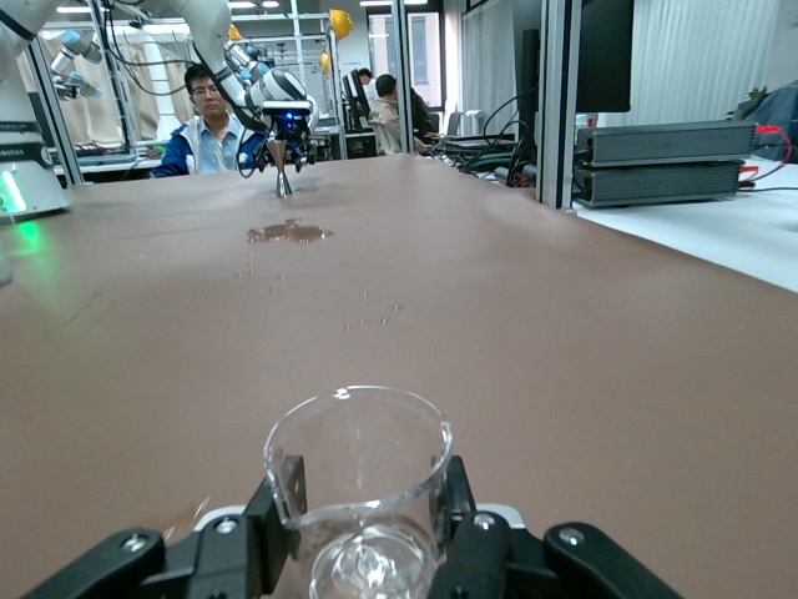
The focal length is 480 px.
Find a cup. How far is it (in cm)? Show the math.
Position in the image: (364, 521)
Opposite edges: (273, 492), (440, 492)
Size in pixels = 440 − 273 = 167 px
Real size ≈ 4.6 cm
Distance from the camera = focal length × real size ÷ size in pixels = 480 × 4.6 ÷ 167 = 13.2 cm
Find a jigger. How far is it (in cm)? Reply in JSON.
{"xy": [276, 146], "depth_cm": 105.7}
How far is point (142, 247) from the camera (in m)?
0.71
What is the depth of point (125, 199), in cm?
124.2
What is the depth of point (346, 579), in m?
0.14
